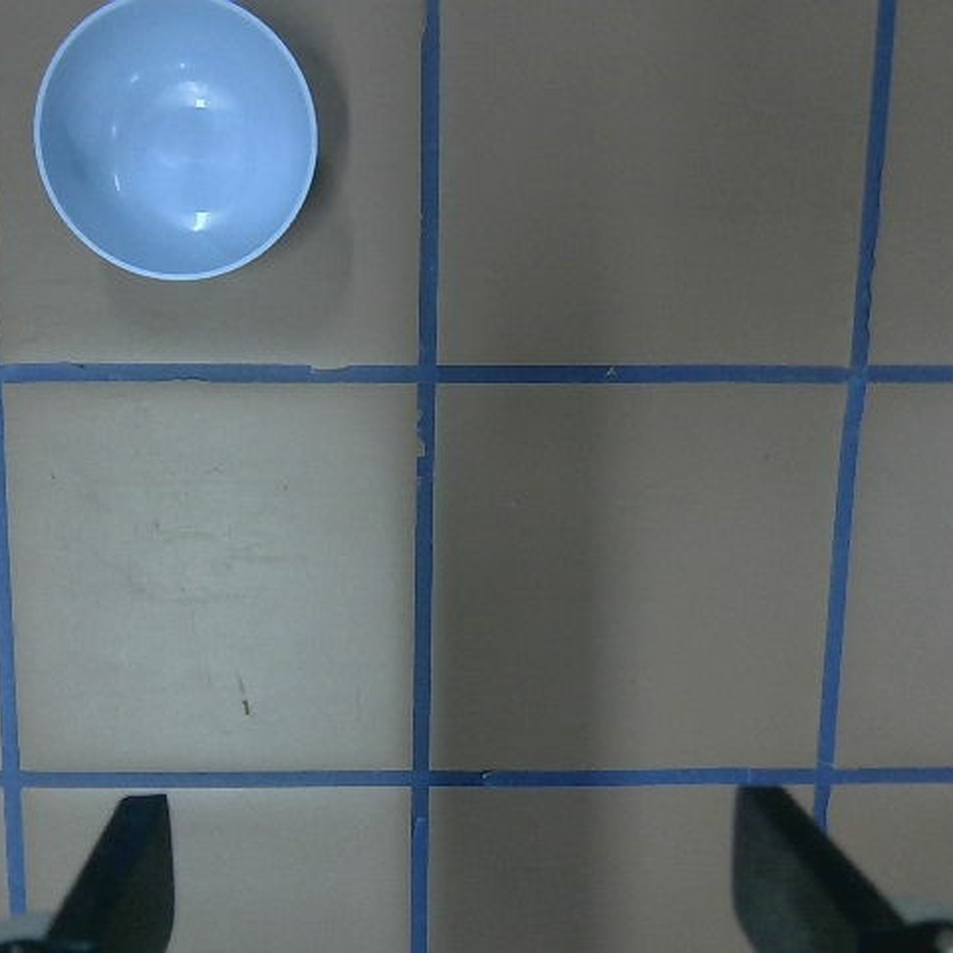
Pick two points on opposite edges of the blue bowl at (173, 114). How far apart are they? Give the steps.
Physical span ≈ 13.4 cm
Edges: (34, 139), (316, 139)
Apparent span = 316 - 34 = 282 px
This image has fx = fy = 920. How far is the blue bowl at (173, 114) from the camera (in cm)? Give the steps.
Depth = focal length * physical span / apparent span = 920 * 13.4 / 282 = 43.7 cm
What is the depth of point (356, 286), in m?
0.505
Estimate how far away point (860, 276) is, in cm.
50.7
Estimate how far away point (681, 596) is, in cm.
53.2
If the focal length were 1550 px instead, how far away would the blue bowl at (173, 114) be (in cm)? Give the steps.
Depth = focal length * physical span / apparent span = 1550 * 13.4 / 282 = 73.7 cm
